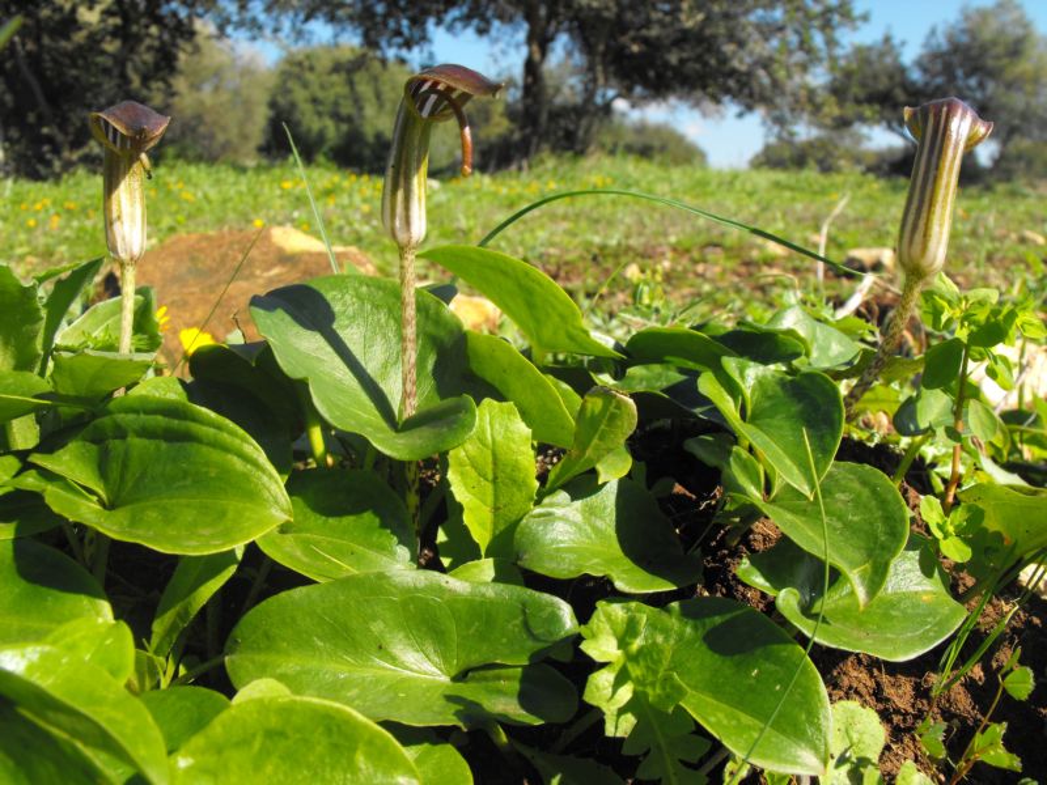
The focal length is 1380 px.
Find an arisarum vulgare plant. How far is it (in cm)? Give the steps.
Location: (411, 183)
Opposite edges: (401, 414), (440, 66)
Size in the image = sqrt((440 - 401)^2 + (414 - 66)^2) = 350 px
Actual size ≈ 9.4 cm
Distance = focal length * actual size / size in the image = 1380 * 9.4 / 350 = 37.1 cm
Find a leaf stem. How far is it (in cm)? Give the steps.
Location: (408, 334)
Opposite edges: (407, 246), (408, 416)
Size in the image = sqrt((408 - 407)^2 + (416 - 246)^2) = 170 px
Actual size ≈ 4.8 cm
Distance = focal length * actual size / size in the image = 1380 * 4.8 / 170 = 39.0 cm
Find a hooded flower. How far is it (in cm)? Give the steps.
Location: (935, 181)
Opposite edges: (915, 278), (952, 98)
Size in the image = sqrt((952 - 915)^2 + (278 - 98)^2) = 184 px
Actual size ≈ 4.7 cm
Distance = focal length * actual size / size in the image = 1380 * 4.7 / 184 = 35.2 cm
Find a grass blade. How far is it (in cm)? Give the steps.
Location: (669, 204)
Opposite edges: (494, 228), (863, 272)
Size in the image = sqrt((863 - 494)^2 + (272 - 228)^2) = 372 px
Actual size ≈ 10.9 cm
Distance = focal length * actual size / size in the image = 1380 * 10.9 / 372 = 40.4 cm
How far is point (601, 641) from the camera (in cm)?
34.5
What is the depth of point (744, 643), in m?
0.352
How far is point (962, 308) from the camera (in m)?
0.415
